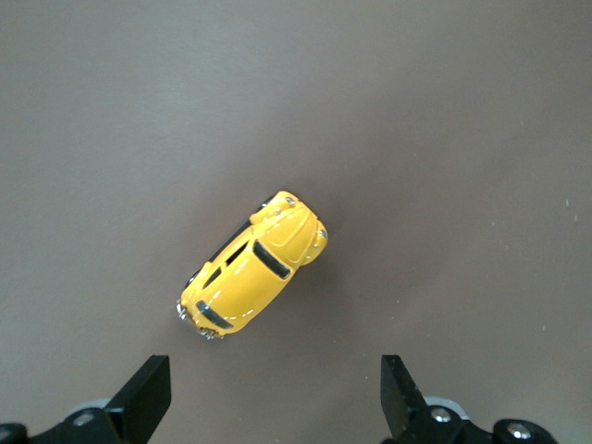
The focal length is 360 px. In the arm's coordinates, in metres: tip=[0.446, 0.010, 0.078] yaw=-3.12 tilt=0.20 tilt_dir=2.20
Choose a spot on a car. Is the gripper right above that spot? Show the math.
Car: pixel (252, 269)
Where the gripper would land: (270, 301)
Gap right in the image: about -0.011 m
Gap up in the image: about 0.022 m
Image right, in the arm's axes = (cos(yaw), sin(yaw)) = (cos(-3.12), sin(-3.12)) = (-1.000, -0.022)
Image up, in the arm's axes = (-sin(yaw), cos(yaw)) = (0.022, -1.000)
Move = gap right * image right + gap up * image up = -0.011 * (-1.000, -0.022) + 0.022 * (0.022, -1.000) = (0.011, -0.022) m
Target = tip + move = (0.446, 0.010) + (0.011, -0.022) = (0.457, -0.012) m
Distance to move = sqrt(0.011^2 + (-0.022)^2) = 0.025 m
Lined up (within 0.02 m)? 0.025 >= 0.02, so no
